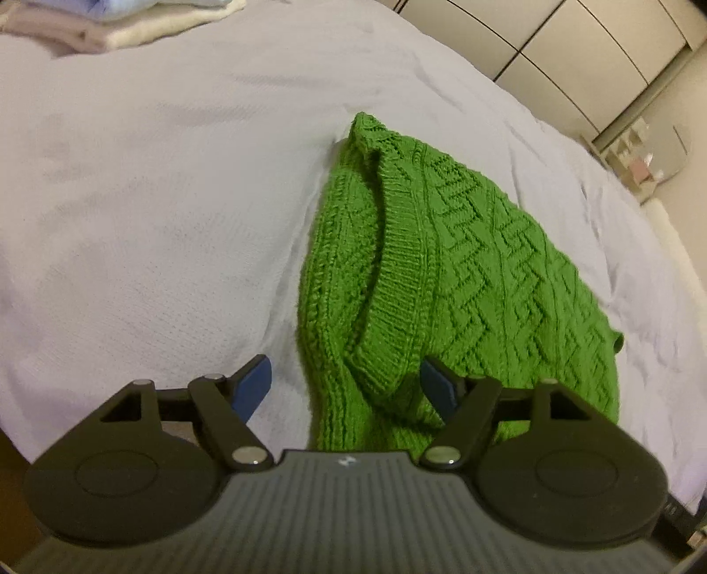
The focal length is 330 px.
Q1. Need to know if point (222, 301) is further from the camera than point (352, 28).
A1. No.

Q2. Need to know if point (343, 38) is further from the camera than point (369, 395).
A2. Yes.

Q3. Need to know if point (153, 231) is further from the camera than point (189, 151).
A3. No.

Q4. Estimate depth: point (207, 89). [cm] Reply in plain English.
A4. Looking through the camera, point (207, 89) is about 23.6 cm away.

Q5. Not the pixel distance, the real one: how far is point (222, 301) from point (153, 231)? [cm] Reply in plain English.
A5. The real-world distance between point (222, 301) and point (153, 231) is approximately 5.5 cm.

Q6. Distance between point (189, 151) and point (369, 395) please
[cm] Reply in plain English.
A6. The Euclidean distance from point (189, 151) to point (369, 395) measures 18.9 cm.

